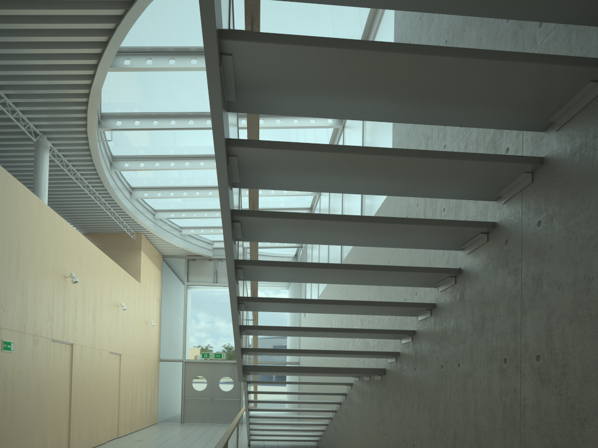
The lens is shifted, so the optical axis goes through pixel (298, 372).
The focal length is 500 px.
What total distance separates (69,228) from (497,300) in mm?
8057

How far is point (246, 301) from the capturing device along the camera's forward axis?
371 cm

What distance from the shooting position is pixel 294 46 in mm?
1820

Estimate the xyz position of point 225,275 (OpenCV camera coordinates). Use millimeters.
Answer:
(-2513, -3321, 17014)

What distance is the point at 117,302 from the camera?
38.2 ft

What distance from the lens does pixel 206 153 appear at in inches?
393

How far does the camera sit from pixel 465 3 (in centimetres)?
180

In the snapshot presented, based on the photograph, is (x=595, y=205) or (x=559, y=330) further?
(x=559, y=330)

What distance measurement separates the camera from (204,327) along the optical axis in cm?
1686

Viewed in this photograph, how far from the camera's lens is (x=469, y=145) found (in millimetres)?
3259

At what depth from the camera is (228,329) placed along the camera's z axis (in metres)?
16.9

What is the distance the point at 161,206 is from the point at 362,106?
1207 cm

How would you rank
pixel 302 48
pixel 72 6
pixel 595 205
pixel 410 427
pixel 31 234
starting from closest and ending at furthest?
1. pixel 302 48
2. pixel 595 205
3. pixel 410 427
4. pixel 72 6
5. pixel 31 234

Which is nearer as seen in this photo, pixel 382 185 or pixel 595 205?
pixel 595 205

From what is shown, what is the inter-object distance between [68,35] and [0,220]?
235cm

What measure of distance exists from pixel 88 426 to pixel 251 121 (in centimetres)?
816

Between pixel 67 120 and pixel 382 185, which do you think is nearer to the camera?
pixel 382 185

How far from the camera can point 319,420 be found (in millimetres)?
10993

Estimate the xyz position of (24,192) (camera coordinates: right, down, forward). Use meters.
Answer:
(-3.87, -2.54, 6.98)

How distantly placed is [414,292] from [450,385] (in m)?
1.17

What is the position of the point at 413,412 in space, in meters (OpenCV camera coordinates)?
(0.99, 0.35, 4.29)

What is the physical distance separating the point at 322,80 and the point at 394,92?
314mm

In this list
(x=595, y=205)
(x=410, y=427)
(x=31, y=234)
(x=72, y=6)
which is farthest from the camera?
(x=31, y=234)
